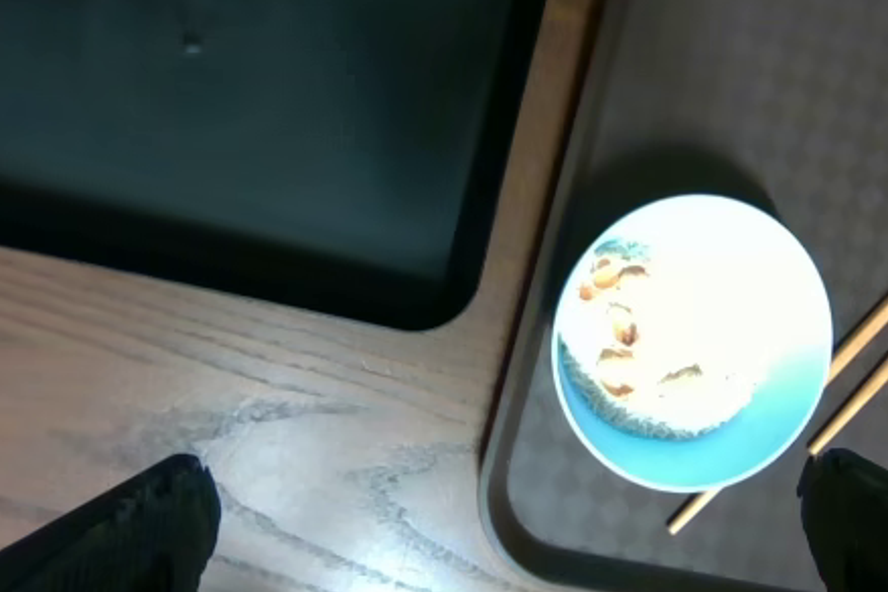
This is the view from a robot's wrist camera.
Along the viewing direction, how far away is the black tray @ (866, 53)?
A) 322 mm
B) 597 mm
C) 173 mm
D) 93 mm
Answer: A) 322 mm
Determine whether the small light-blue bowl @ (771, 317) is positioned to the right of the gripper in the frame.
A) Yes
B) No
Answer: A) Yes
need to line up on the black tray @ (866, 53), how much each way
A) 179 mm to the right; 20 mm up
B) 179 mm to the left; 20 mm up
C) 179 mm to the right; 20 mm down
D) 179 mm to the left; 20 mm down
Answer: A) 179 mm to the right; 20 mm up
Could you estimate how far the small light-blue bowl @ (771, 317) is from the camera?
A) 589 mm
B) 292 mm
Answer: B) 292 mm
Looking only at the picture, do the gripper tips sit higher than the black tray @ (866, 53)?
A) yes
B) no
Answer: B) no
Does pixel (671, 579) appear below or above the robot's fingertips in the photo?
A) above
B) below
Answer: B) below
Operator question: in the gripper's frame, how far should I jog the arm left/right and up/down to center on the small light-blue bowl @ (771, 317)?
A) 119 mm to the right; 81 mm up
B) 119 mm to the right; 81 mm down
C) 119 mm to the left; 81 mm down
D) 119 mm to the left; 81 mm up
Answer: B) 119 mm to the right; 81 mm down
